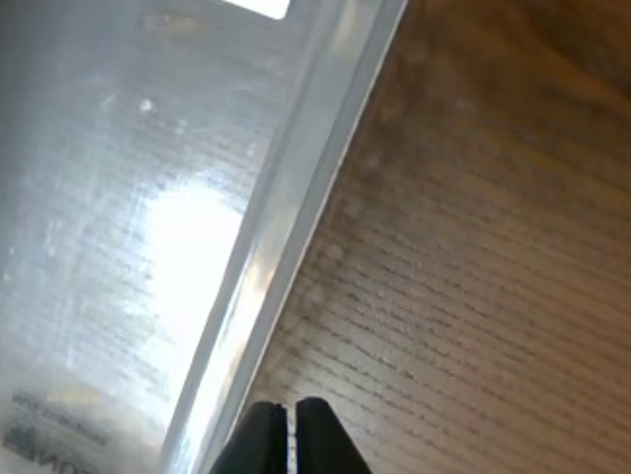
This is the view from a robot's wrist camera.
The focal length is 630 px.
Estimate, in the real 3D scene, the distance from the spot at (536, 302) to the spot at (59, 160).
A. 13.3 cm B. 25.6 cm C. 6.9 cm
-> A
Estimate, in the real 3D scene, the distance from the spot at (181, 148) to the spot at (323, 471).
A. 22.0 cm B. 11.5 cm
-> B
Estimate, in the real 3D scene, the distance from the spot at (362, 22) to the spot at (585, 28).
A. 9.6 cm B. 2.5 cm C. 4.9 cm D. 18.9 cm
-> C
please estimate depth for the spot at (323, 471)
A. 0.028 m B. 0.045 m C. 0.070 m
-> C
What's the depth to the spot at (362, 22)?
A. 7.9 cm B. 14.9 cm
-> B
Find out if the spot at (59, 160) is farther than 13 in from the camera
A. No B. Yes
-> A
